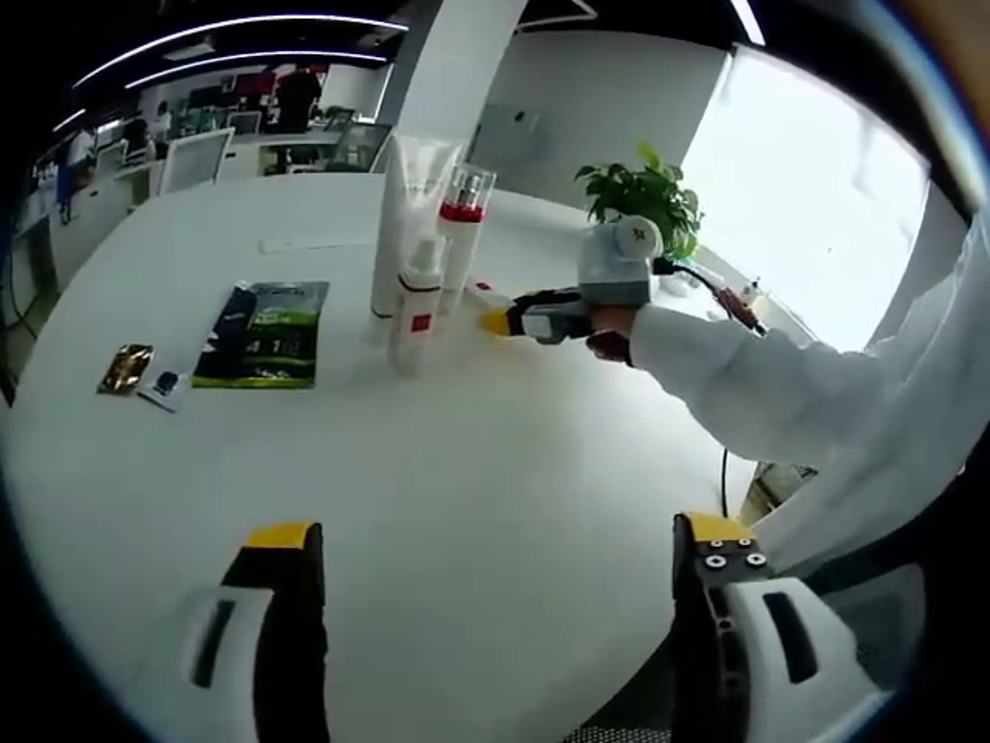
The side of the image the potted plant must move toward to reach the small white bottle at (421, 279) is the left.
the potted plant is the destination; in depth from the camera, the small white bottle goes farther
